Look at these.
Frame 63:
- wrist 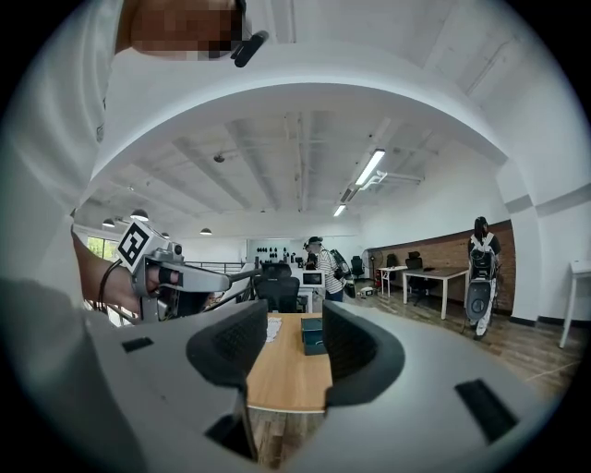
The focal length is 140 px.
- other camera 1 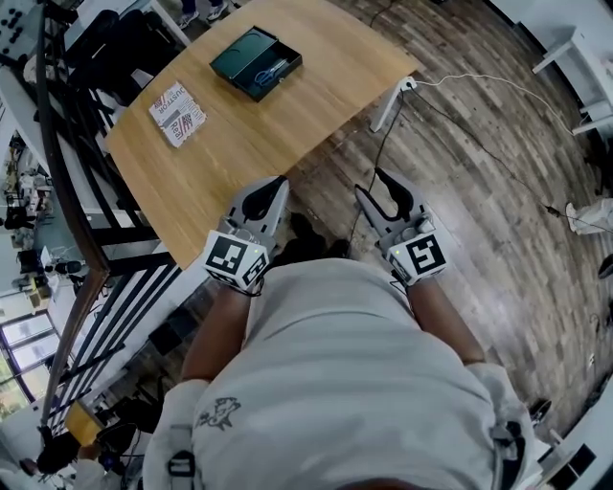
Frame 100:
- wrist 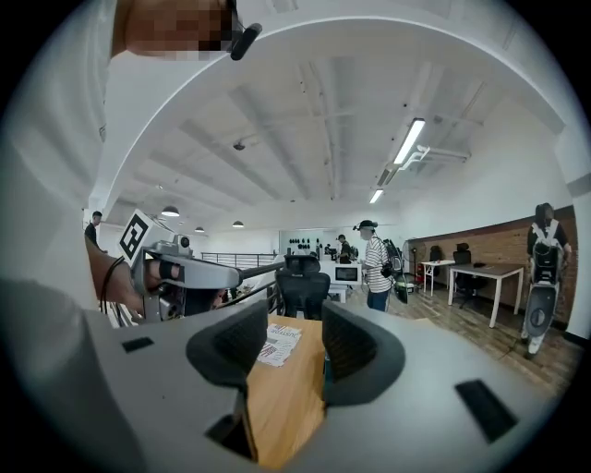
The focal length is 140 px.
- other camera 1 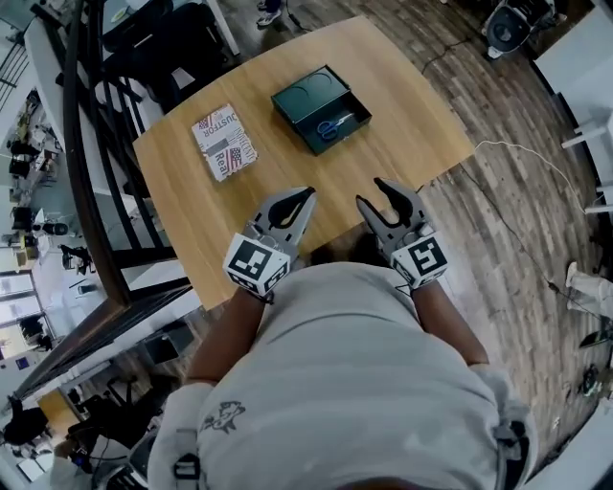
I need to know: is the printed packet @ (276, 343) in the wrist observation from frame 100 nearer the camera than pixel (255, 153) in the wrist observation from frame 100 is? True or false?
True.

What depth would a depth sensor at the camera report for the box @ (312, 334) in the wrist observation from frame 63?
About 0.63 m.

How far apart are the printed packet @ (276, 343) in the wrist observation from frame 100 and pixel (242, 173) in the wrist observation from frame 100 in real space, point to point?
About 4.27 m.

